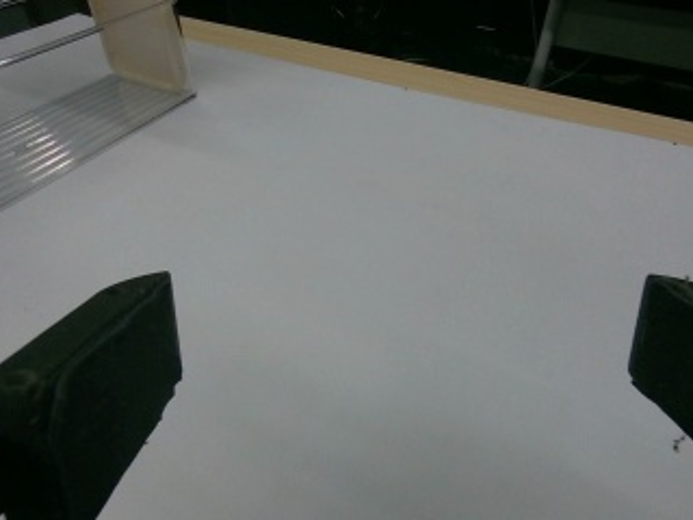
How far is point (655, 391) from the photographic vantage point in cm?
8.5

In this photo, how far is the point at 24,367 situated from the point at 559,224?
260mm

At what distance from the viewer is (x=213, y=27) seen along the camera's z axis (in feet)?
1.802

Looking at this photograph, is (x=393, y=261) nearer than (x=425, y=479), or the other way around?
(x=425, y=479)

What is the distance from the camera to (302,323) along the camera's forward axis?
216 millimetres

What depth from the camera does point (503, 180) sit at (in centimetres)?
29.2

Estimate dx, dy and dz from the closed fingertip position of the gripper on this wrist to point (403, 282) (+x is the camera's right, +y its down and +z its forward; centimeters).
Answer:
(1.6, 0.3, 12.1)

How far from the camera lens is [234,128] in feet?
1.125

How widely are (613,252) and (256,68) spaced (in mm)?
326

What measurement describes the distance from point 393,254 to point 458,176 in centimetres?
8.3

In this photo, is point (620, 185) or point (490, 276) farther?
point (620, 185)

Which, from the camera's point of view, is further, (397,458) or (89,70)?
(89,70)

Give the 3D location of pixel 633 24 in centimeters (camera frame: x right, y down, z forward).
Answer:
(82.0, -67.1, 130.9)

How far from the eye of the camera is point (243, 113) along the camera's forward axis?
360 millimetres

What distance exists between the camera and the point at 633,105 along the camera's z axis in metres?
1.629

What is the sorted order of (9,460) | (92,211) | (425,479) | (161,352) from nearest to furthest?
(9,460) → (161,352) → (425,479) → (92,211)

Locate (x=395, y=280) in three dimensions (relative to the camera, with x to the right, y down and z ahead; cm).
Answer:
(2.5, 1.0, 23.4)

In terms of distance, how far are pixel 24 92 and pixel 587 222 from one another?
1.436ft

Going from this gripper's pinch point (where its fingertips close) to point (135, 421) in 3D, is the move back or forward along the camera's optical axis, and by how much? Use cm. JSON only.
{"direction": "back", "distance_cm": 3.7}

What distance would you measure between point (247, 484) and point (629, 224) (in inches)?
9.36

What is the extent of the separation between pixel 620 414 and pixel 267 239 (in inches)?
7.23

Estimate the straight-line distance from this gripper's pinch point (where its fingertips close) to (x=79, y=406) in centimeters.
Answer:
7.0

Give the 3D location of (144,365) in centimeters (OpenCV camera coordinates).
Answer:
(-3.3, 1.7, 7.8)

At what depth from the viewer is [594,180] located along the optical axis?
0.289 meters

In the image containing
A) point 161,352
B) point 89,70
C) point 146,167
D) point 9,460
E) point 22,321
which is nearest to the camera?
point 9,460

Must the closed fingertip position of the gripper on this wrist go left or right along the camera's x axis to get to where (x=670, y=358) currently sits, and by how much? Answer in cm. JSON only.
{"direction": "right", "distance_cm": 4.5}

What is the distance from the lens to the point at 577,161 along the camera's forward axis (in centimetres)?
30.5
